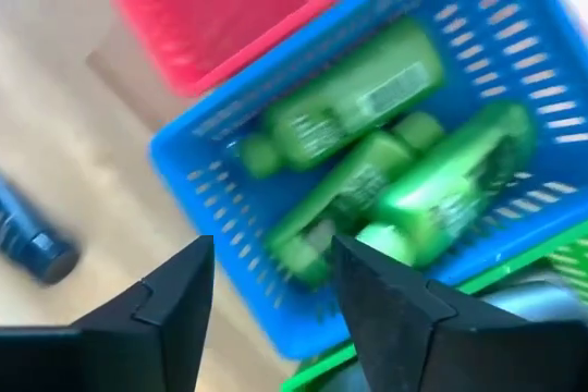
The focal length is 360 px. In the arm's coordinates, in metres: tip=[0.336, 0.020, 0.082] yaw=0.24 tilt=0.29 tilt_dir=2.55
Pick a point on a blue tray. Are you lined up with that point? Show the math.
Blue tray: at (511, 45)
Where the gripper would land: (296, 214)
Offset right in the image ≈ 0.085 m
Offset up in the image ≈ 0.073 m
Image right, in the arm's axes = (cos(yaw), sin(yaw)) = (cos(0.24), sin(0.24)) = (0.971, 0.238)
Image up, in the arm's axes = (-sin(yaw), cos(yaw)) = (-0.238, 0.971)
Move = offset right × image right + offset up × image up = 0.085 × (0.971, 0.238) + 0.073 × (-0.238, 0.971) = (0.065, 0.091) m
New position = tip + move = (0.336, 0.020) + (0.065, 0.091) = (0.401, 0.111) m
Length of the move = √(0.065² + 0.091²) = 0.112 m
Lined up (within 0.02 m)? 0.112 ≥ 0.02, so no
